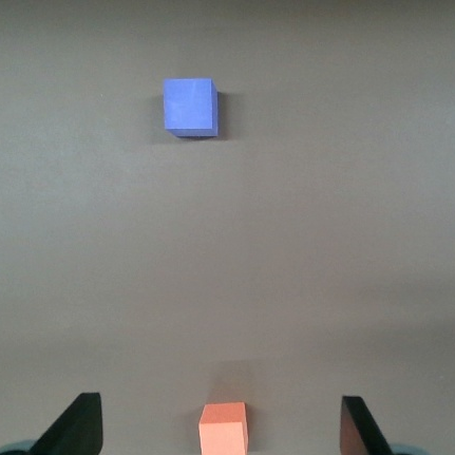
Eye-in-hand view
(1) Estimate the distance between the fingertips and the purple block at pixel <192, 107>.
Solution: 420 millimeters
(2) In camera terms, does the TCP go up or down to point at the orange block at pixel <225, 433>?
Solution: down
(3) Is the orange block at pixel <225, 433> beyond where the jaws end up after a 200 millimeters advance along their pointing direction? (yes/no)
Solution: yes
